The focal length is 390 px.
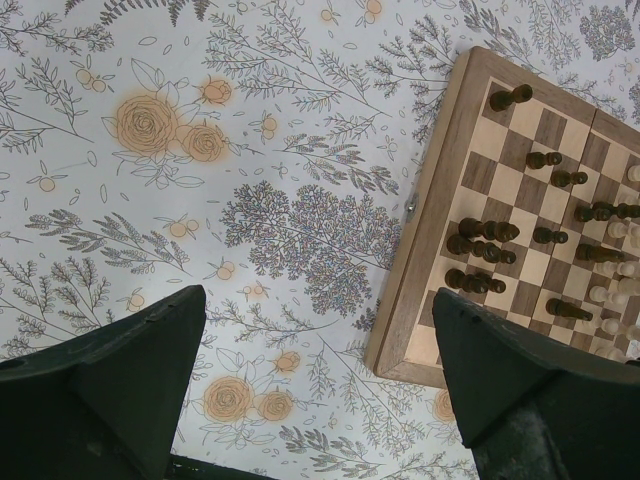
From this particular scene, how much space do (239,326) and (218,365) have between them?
1.38 inches

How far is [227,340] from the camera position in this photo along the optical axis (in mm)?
310

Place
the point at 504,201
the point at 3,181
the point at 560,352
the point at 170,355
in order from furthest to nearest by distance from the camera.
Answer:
the point at 504,201 → the point at 3,181 → the point at 170,355 → the point at 560,352

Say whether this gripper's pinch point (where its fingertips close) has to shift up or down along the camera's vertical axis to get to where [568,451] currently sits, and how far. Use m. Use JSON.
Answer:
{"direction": "down", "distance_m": 0.018}

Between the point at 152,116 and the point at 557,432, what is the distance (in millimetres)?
292

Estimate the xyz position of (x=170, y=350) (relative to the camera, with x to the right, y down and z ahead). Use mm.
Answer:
(-45, 32, 115)

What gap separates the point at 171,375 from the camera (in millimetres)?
116

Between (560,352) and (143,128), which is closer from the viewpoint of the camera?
(560,352)

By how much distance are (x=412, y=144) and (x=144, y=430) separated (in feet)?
0.991

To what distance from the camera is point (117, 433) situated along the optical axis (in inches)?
3.38

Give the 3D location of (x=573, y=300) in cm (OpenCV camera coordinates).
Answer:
(24.9, 5.6, 38.1)

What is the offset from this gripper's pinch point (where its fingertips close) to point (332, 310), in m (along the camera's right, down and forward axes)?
(0.011, 0.038, 0.184)

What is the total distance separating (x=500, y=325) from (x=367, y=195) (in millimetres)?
237

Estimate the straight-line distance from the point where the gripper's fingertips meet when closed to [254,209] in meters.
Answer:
0.170

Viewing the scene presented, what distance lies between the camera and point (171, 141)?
282 millimetres

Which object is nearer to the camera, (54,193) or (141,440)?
(141,440)

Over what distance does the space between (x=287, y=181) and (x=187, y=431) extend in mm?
215

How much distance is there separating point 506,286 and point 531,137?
0.444 feet

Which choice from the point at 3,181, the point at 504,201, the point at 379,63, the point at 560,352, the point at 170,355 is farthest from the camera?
the point at 504,201

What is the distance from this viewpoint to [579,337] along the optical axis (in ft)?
1.275

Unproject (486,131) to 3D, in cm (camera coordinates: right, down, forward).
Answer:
(14.1, -9.6, 33.1)

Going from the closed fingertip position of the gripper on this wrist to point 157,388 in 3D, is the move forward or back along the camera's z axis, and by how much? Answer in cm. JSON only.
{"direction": "back", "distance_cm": 4.3}

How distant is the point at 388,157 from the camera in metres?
0.333

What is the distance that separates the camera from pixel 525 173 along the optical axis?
347mm

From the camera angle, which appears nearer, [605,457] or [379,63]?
[605,457]

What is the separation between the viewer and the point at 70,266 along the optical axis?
27.2 centimetres

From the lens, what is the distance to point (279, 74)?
299 mm
